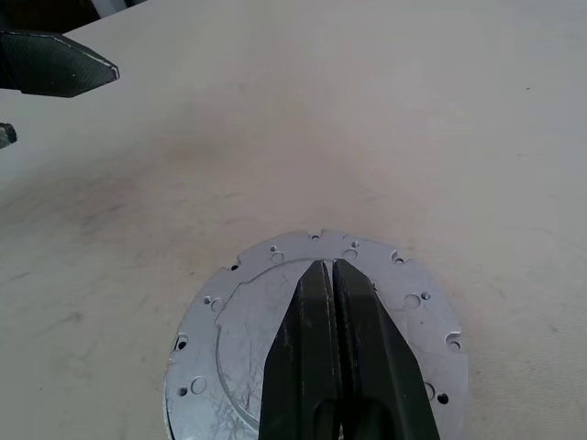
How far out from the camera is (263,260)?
120 millimetres

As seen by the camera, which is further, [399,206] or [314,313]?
[399,206]

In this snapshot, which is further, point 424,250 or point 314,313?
point 424,250

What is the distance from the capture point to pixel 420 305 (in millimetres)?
104

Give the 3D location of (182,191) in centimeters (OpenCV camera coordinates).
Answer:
(-5.5, -1.4, 18.6)

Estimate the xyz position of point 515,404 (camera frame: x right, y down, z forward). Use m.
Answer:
(0.065, 0.054, 0.103)

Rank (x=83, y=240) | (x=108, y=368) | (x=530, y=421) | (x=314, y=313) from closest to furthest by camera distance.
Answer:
1. (x=314, y=313)
2. (x=530, y=421)
3. (x=108, y=368)
4. (x=83, y=240)

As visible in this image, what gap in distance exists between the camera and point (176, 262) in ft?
0.51

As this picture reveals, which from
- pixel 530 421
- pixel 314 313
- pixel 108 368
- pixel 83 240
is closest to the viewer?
pixel 314 313

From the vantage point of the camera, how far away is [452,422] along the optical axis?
0.263 feet

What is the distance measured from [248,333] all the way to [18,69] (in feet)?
0.41

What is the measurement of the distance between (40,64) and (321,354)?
0.14m

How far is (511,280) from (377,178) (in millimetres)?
68

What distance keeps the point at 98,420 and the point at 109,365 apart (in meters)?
0.02

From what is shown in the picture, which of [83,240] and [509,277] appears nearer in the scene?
[509,277]

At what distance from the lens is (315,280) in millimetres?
87

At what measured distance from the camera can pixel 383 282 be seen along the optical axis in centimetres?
11.0

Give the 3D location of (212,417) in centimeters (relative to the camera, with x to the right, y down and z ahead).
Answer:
(-1.9, 5.1, 9.1)

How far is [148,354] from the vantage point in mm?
131

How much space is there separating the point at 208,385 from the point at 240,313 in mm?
21

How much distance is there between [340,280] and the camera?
3.55 inches

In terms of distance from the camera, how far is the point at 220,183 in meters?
0.18

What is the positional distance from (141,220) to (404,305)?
131 millimetres
